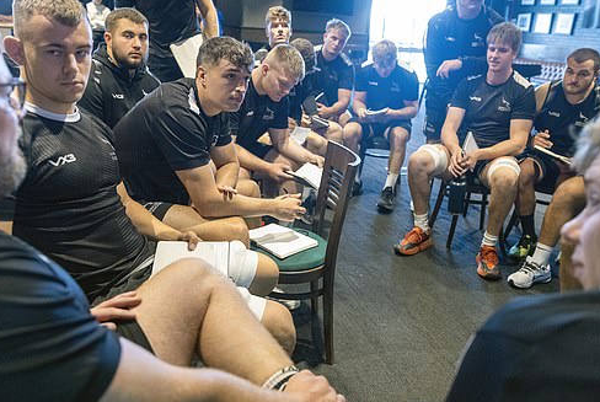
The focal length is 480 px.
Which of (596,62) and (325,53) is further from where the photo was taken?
(325,53)

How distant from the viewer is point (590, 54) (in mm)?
2720

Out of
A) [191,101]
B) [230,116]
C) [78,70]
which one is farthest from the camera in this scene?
[230,116]

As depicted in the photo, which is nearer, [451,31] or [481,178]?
[481,178]

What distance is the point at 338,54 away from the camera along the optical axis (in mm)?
4081

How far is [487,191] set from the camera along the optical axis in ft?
9.51

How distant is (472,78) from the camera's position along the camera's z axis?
122 inches

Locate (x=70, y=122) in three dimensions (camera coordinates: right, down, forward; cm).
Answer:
(-66, -23, 138)

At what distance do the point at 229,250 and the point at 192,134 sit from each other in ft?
1.54

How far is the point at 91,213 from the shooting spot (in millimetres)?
1386

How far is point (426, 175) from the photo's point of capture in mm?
2970

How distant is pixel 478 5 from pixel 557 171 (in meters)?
1.32

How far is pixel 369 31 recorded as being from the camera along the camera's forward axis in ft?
34.5

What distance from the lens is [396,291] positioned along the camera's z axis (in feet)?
8.12

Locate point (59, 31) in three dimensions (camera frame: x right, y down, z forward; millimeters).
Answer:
(-686, -485, 1369)

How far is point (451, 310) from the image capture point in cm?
234

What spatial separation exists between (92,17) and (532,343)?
717 centimetres

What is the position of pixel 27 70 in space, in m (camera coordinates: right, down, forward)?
(-0.77, -0.37, 1.36)

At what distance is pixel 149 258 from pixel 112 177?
29 cm

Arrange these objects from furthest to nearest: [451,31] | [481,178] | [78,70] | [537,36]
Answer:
[537,36] → [451,31] → [481,178] → [78,70]

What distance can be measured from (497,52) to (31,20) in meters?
2.49

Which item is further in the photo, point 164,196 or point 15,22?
point 164,196

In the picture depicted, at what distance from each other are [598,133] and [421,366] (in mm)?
1467
